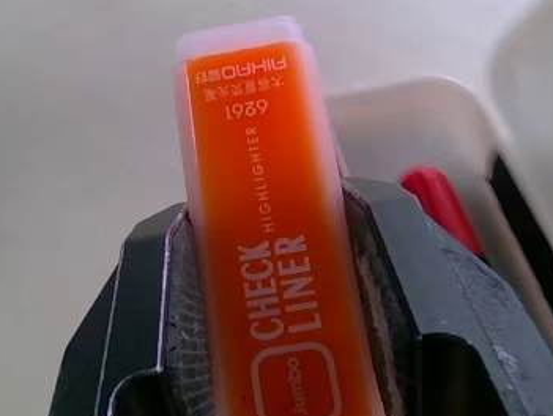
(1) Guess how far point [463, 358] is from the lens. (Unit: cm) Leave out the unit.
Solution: 6.5
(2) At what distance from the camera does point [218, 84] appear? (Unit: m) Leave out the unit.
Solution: 0.104
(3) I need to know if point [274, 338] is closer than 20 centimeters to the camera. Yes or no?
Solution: Yes
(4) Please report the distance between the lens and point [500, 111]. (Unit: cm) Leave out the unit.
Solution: 19.2
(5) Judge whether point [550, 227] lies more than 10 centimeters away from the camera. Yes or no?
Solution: Yes
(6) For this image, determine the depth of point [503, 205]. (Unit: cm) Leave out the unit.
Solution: 18.9
